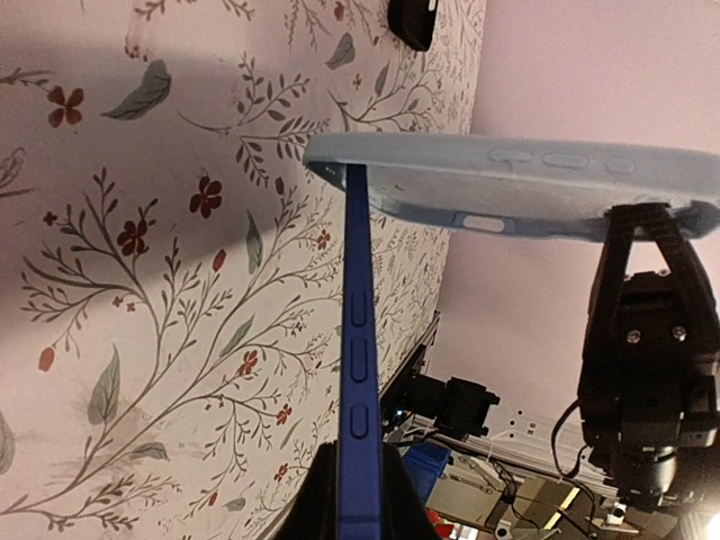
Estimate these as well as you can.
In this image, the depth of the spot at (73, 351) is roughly 4 inches.
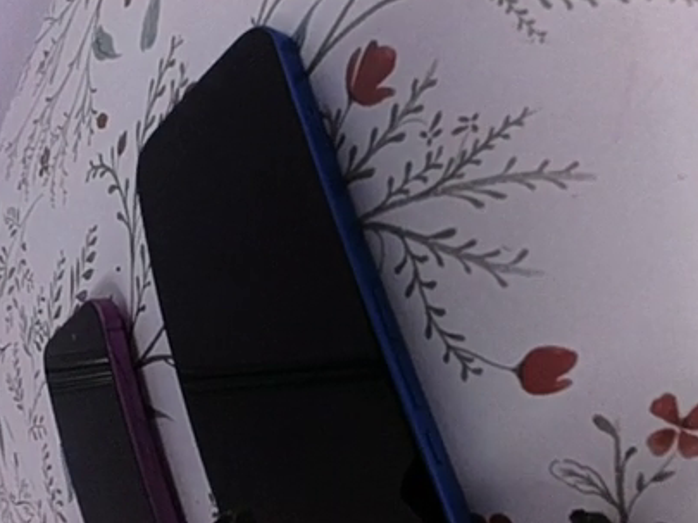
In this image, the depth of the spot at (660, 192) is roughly 3 inches.
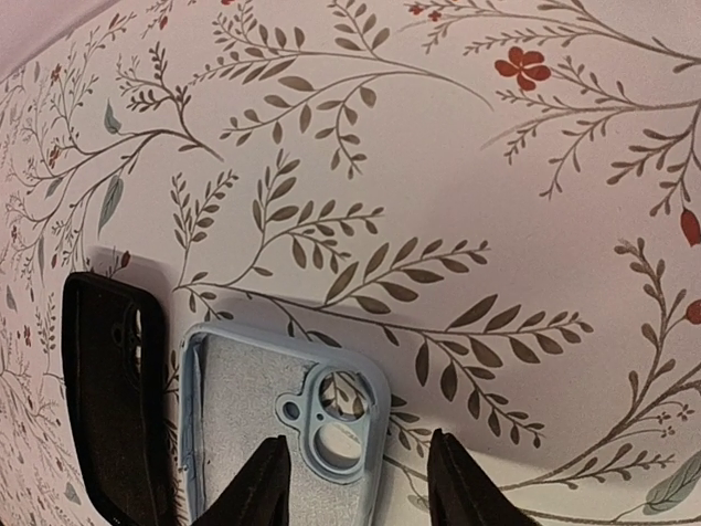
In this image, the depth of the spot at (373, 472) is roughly 4 inches.
